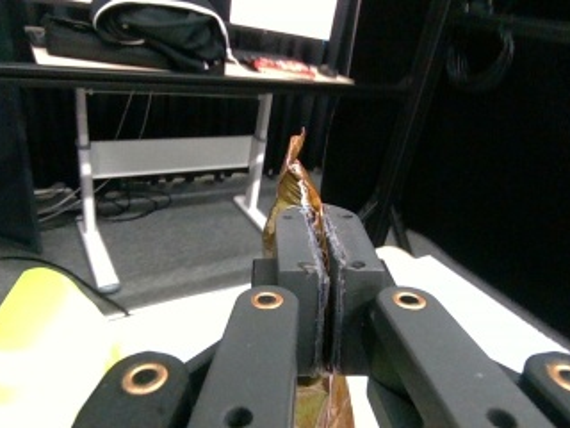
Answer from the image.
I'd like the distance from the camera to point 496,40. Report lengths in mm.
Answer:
1241 millimetres
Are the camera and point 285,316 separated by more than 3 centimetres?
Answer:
yes
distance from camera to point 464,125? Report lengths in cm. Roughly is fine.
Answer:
136 centimetres
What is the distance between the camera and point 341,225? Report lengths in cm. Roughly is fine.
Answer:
10 centimetres
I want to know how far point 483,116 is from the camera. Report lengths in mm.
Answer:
1295 millimetres
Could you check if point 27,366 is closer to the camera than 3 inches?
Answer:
no
